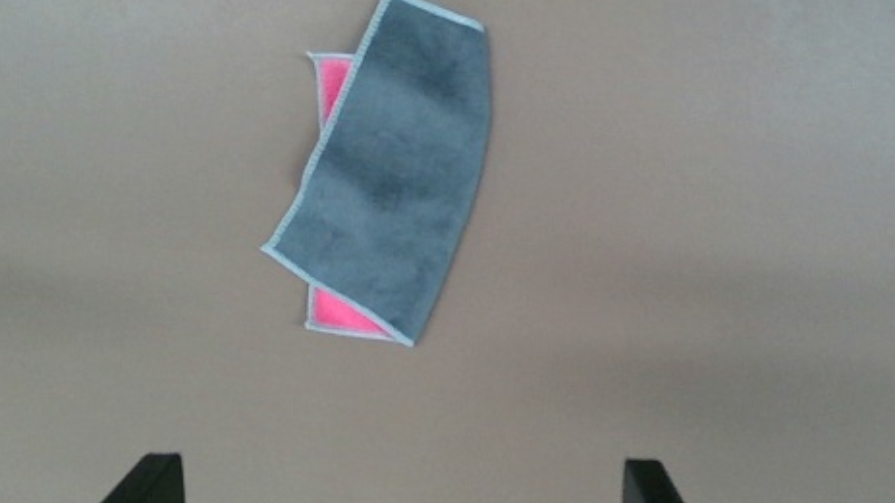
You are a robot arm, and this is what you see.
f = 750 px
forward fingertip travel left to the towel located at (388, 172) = 40.8 cm
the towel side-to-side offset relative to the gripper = left: 3.9 cm
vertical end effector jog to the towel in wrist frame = up: 3.6 cm
